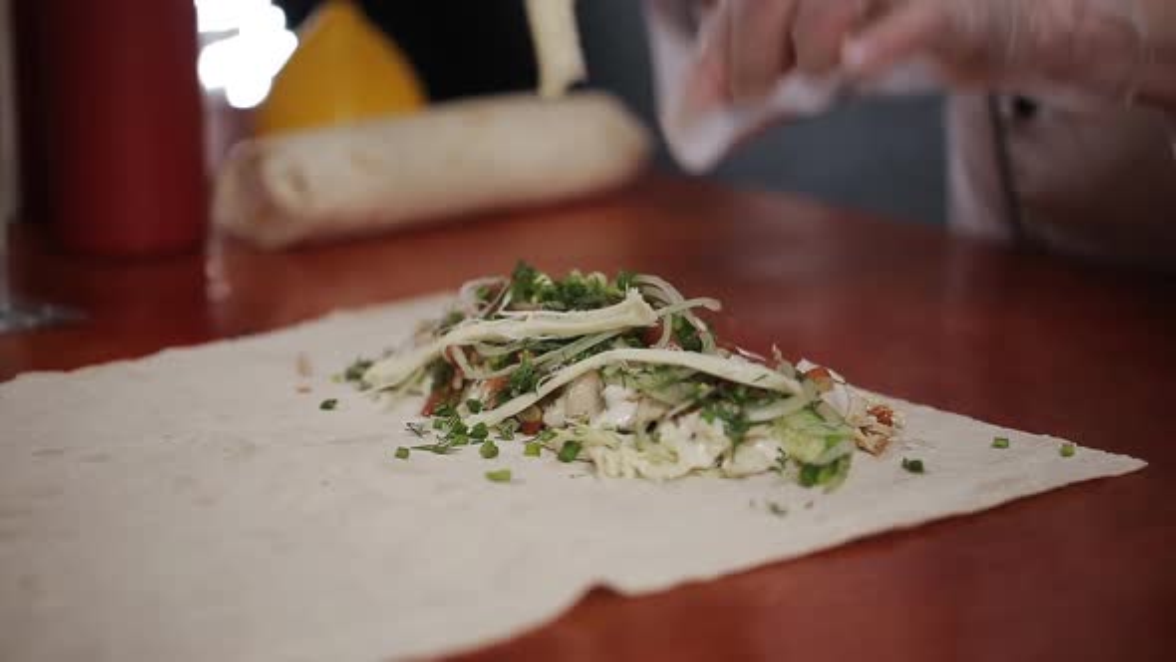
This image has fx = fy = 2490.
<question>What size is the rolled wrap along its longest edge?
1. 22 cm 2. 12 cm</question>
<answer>1</answer>
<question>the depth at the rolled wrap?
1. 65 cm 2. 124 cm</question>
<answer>2</answer>
